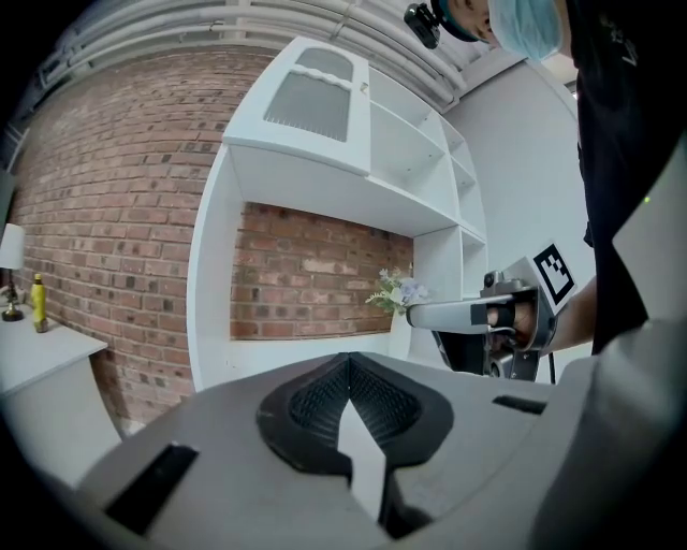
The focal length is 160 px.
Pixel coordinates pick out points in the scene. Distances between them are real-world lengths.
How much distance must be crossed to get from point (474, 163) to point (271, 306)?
1237 mm

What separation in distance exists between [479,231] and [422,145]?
1.460 feet

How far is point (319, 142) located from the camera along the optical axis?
0.880 feet

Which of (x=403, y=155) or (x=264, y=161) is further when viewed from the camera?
(x=403, y=155)

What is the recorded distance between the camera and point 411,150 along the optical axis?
55.6 cm

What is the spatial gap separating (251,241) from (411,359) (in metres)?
0.783

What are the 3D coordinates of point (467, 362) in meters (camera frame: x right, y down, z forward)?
(0.141, 0.104, 0.148)

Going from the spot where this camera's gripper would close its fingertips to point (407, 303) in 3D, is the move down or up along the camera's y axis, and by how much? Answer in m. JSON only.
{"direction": "down", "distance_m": 0.040}

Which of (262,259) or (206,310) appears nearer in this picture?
(206,310)

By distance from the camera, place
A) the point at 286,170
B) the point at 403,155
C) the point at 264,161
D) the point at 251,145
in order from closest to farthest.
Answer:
the point at 251,145, the point at 264,161, the point at 286,170, the point at 403,155

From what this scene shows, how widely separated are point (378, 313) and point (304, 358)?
0.377 meters

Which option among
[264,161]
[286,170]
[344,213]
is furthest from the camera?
[344,213]

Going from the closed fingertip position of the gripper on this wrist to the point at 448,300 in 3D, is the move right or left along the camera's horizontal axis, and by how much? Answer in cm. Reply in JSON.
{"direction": "right", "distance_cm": 36.7}

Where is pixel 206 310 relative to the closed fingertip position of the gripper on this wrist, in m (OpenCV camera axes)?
(-0.265, 0.016, 0.132)

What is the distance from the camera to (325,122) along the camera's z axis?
281mm

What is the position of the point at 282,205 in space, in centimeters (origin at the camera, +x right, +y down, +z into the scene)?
(-20.3, -21.9, 48.1)

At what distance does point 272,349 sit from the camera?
17.63 inches

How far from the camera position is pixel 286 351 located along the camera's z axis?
465mm

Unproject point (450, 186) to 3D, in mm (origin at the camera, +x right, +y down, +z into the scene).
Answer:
(408, -341, 526)

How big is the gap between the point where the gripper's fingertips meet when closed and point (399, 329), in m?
0.490

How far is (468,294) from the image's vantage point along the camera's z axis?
529mm

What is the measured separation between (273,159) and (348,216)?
32.2 cm

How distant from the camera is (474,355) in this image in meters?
0.142

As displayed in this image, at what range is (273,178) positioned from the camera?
338 mm

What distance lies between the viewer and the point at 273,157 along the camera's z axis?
0.265m

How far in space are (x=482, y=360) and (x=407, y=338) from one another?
1.393 feet
